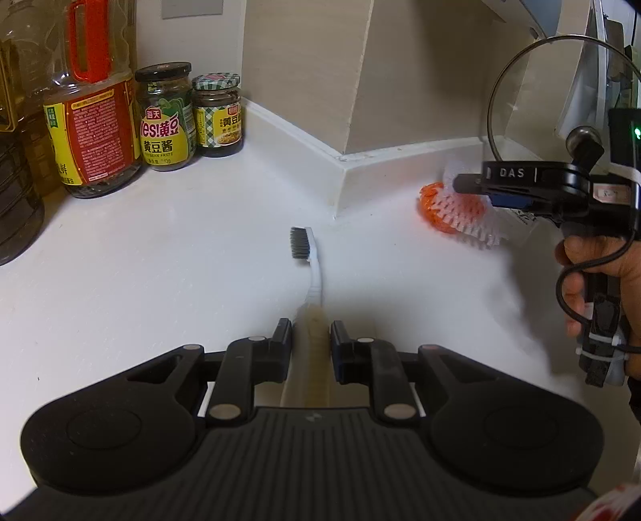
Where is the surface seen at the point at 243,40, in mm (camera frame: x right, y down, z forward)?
(-94, -289, 322)

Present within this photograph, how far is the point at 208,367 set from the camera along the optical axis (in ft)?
0.300

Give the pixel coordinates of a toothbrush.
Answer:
(316, 276)

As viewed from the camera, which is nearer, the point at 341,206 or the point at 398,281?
the point at 398,281

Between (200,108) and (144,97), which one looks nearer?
(144,97)

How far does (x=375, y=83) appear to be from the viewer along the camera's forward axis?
0.733 ft

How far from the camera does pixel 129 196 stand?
0.277 metres

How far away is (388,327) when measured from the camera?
205mm

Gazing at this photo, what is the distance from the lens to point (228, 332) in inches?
7.36

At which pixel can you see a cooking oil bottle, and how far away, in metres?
[89,100], 0.198 metres

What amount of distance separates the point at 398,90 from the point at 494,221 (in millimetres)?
168

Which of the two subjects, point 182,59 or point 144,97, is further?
point 182,59

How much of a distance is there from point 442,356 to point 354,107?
0.699ft

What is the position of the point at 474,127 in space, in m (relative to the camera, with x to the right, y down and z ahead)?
(0.250, -0.196, 0.384)

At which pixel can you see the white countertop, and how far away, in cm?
[160, 261], 22.2 cm

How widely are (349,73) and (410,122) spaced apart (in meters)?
0.100

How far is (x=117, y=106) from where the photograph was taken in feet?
0.753

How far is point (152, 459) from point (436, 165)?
15.39 inches

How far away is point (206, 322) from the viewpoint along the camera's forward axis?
19.0 centimetres

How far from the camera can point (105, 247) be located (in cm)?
22.2
